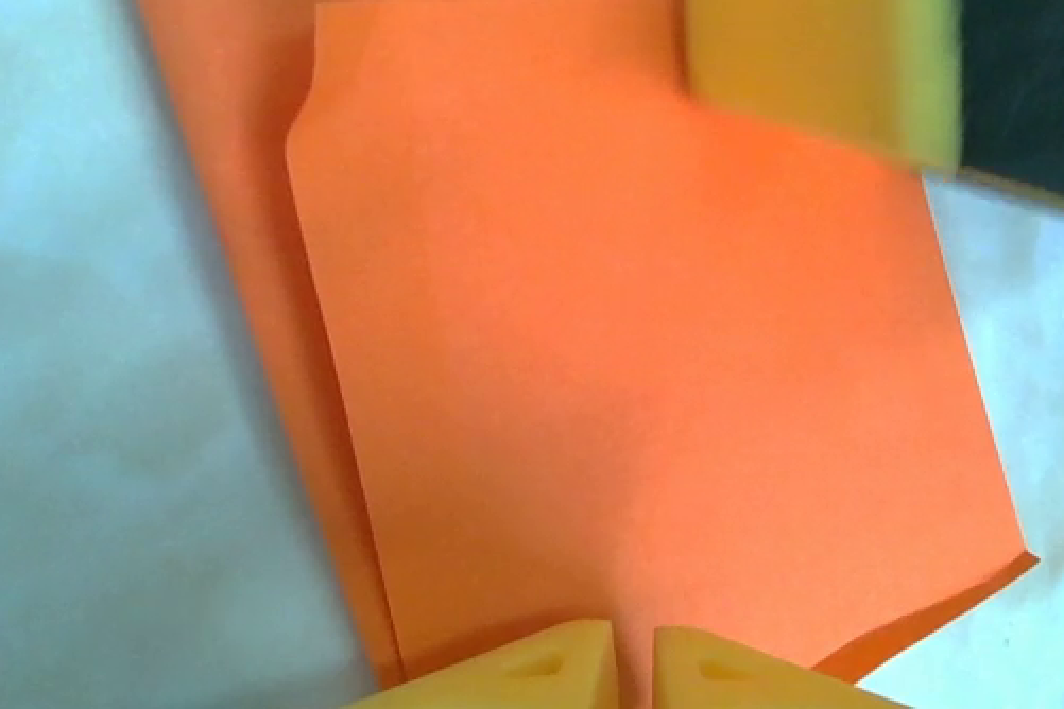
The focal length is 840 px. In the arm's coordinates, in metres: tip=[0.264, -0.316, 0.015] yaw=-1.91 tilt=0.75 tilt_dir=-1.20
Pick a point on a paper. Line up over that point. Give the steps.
Paper: pixel (659, 385)
Going straight down, the gripper lands at: (612, 655)
Offset right in the picture ≈ 0.006 m
Offset up in the picture ≈ 0.031 m
Picture right, in the arm's axes = (cos(yaw), sin(yaw)) = (cos(-1.91), sin(-1.91)) = (-0.333, -0.943)
Picture up, in the arm's axes = (-sin(yaw), cos(yaw)) = (0.943, -0.333)
Move = offset right × picture right + offset up × picture up = 0.006 × (-0.333, -0.943) + 0.031 × (0.943, -0.333) = (0.027, -0.016) m
Goal = tip + move = (0.264, -0.316) + (0.027, -0.016) = (0.291, -0.332) m
Distance to move = √(0.027² + (-0.016)²) = 0.031 m
Already lined up (within 0.02 m)? 0.031 ≥ 0.02, so no
